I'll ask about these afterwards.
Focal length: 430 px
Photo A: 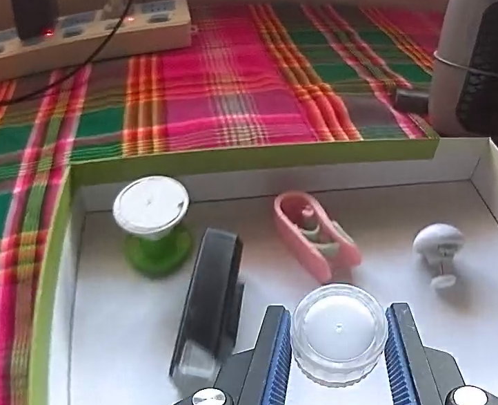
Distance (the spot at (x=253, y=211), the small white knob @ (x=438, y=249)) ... 98 mm
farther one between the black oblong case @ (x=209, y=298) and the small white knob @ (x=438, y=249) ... The small white knob
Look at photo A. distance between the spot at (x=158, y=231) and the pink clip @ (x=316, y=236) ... 74 mm
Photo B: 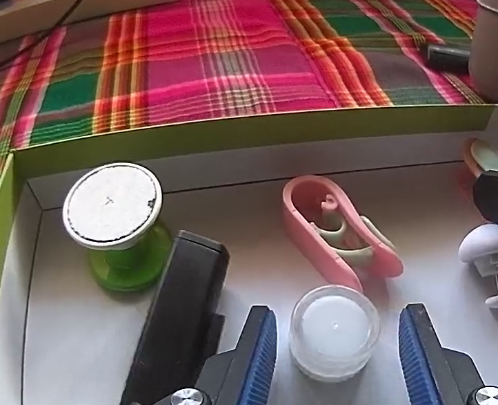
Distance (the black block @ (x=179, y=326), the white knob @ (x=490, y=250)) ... 106 mm
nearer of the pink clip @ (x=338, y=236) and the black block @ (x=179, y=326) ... The black block
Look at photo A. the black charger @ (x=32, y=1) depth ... 324 mm
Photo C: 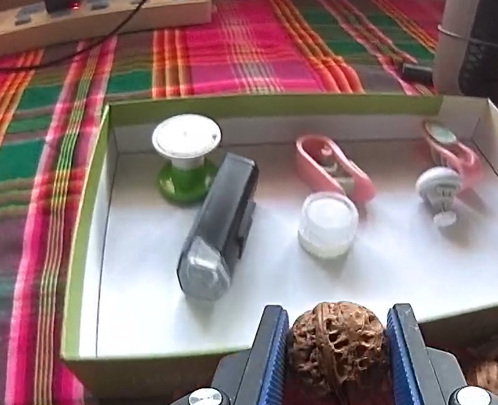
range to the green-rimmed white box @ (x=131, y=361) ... 125 mm
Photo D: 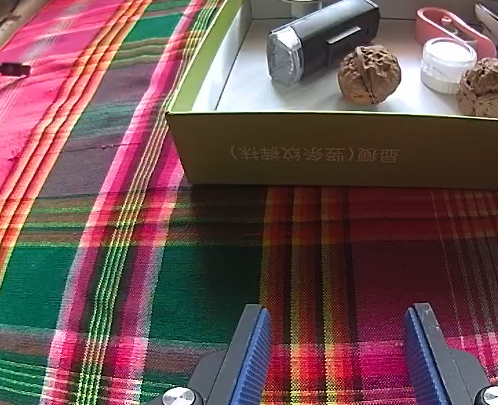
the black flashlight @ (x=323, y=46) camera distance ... 191 mm
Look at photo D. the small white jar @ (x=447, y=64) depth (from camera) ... 173 mm
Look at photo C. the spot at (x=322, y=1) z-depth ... 466 mm
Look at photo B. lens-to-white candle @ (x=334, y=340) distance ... 115 mm
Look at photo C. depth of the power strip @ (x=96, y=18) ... 361 mm
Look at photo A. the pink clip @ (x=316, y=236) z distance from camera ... 201 mm
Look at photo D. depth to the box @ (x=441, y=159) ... 137 mm
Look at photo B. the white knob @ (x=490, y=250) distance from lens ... 130 mm
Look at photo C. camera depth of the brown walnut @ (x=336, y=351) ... 100 mm
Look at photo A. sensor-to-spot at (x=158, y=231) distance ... 178 mm
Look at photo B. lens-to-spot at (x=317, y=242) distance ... 137 mm
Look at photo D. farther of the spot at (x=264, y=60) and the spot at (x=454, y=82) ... The spot at (x=264, y=60)
